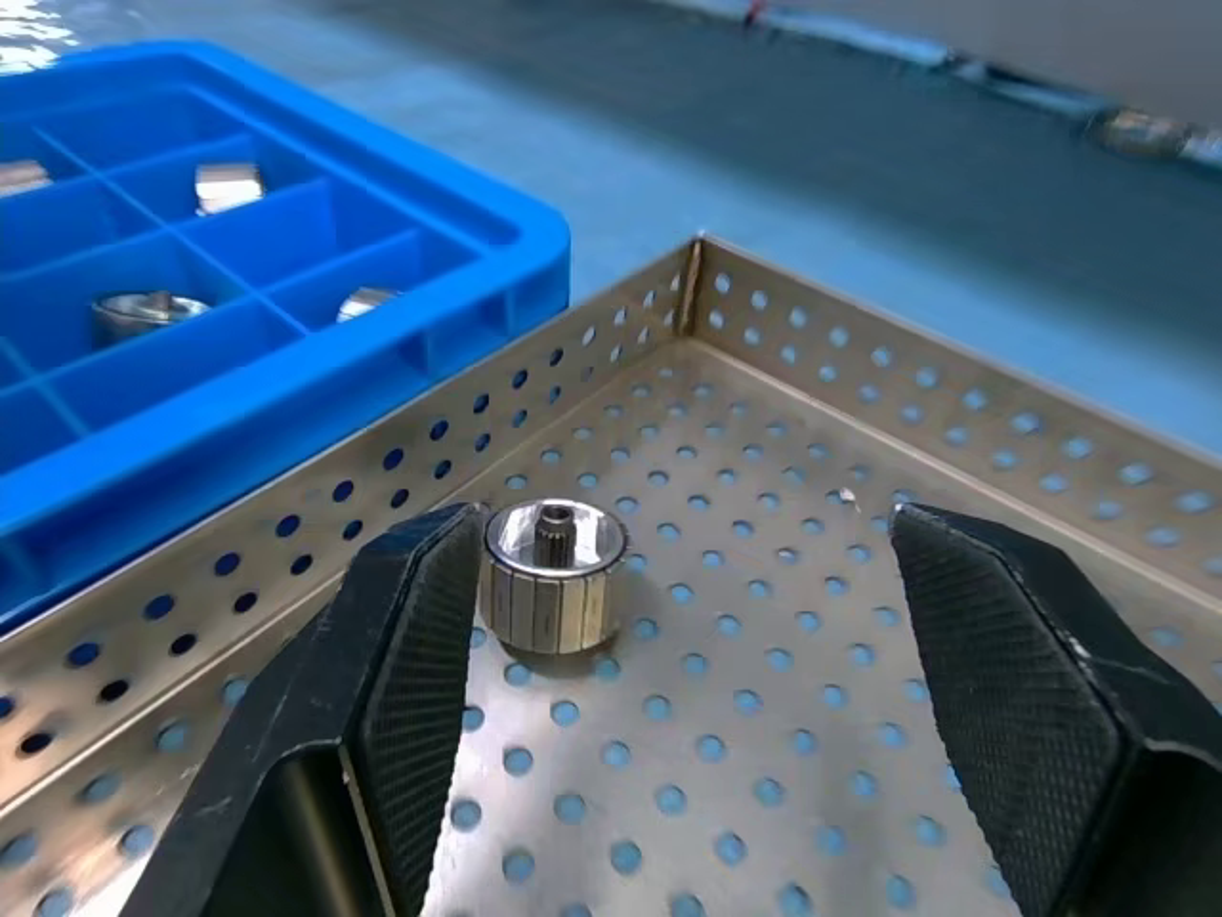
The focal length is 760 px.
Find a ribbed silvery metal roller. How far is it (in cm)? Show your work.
Position in the image: (558, 553)
Edges: (541, 652), (562, 501)
Span in pixels = sqrt((562 - 541)**2 + (652 - 501)**2) = 152 px
Physical span ~ 3.4 cm
Distance = focal length * physical span / span in pixels = 760 * 3.4 / 152 = 17.0 cm
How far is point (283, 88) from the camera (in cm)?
28.2
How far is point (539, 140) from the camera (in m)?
0.387
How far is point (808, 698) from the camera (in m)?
0.172
